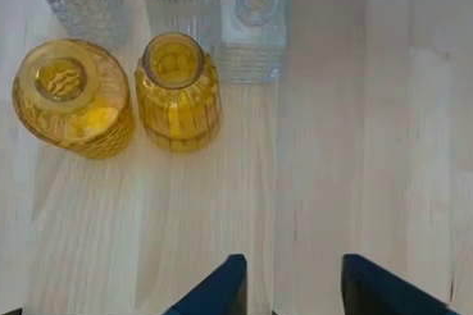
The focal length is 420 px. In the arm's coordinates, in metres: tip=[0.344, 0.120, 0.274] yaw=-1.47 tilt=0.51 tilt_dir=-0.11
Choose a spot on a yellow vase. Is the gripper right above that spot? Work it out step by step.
Yellow vase: at (69, 87)
Going straight down, the gripper lands at: (232, 265)
Error right in the image ≈ -0.106 m
Error up in the image ≈ 0.105 m
Image right, in the arm's axes = (cos(yaw), sin(yaw)) = (cos(-1.47), sin(-1.47)) = (0.101, -0.995)
Image up, in the arm's axes = (-sin(yaw), cos(yaw)) = (0.995, 0.101)
Move = error right × image right + error up × image up = -0.106 × (0.101, -0.995) + 0.105 × (0.995, 0.101) = (0.094, 0.116) m
New position = tip + move = (0.344, 0.120) + (0.094, 0.116) = (0.438, 0.236) m
Length of the move = √(0.094² + 0.116²) = 0.149 m
Lined up (within 0.02 m)? 0.149 ≥ 0.02, so no
